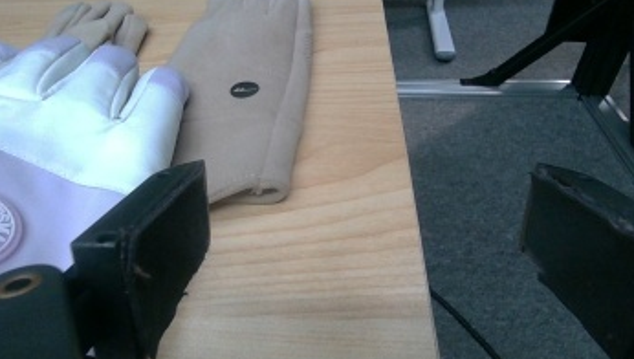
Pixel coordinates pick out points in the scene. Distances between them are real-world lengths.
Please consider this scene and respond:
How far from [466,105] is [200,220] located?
1.231 meters

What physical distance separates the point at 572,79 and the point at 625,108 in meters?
0.165

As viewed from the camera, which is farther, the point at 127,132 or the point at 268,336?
the point at 127,132

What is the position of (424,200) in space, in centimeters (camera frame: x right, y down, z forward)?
(25.7, 5.0, 95.0)

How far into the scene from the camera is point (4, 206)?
126 millimetres

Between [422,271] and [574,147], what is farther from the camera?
[574,147]

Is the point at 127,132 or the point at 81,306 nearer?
the point at 81,306

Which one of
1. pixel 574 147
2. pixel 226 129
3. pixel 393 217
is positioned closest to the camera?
pixel 393 217

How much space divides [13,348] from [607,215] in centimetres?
9.0

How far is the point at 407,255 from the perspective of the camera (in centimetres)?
14.3

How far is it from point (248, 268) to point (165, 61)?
0.577ft

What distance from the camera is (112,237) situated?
63 mm

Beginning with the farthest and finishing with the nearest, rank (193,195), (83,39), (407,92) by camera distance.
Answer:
(407,92)
(83,39)
(193,195)

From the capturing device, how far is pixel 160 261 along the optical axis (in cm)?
7.3

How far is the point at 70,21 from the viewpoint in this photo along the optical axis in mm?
279

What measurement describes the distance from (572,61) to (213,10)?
139.9 cm

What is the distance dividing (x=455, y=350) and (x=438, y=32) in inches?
45.39

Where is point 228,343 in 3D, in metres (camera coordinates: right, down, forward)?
(-0.028, 0.051, 0.126)

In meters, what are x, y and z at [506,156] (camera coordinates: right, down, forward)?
(0.498, -0.060, 1.031)

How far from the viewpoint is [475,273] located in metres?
0.807

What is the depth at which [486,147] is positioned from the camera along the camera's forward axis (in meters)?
1.062

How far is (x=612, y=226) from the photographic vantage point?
6.7cm

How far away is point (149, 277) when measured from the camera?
6.9cm
